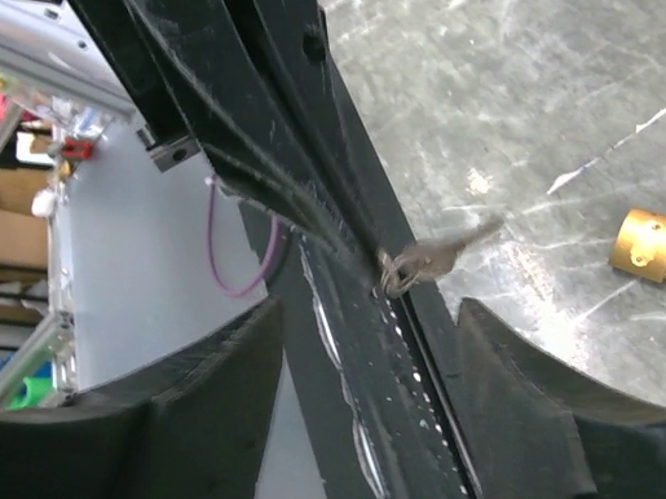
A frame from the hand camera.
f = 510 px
Suppose a robot labels objects in order along a horizontal pass, and the brass padlock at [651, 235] gets a later label than the small metal key at [414, 268]. Did it start at the right or left?
Answer: Left.
When packing items in order from the camera's right side to its left side, would the gripper be packed before the brass padlock?
Answer: No.
Considering only the small metal key at [414, 268] and the brass padlock, is the small metal key at [414, 268] in the foreground or the background?
Answer: The foreground.
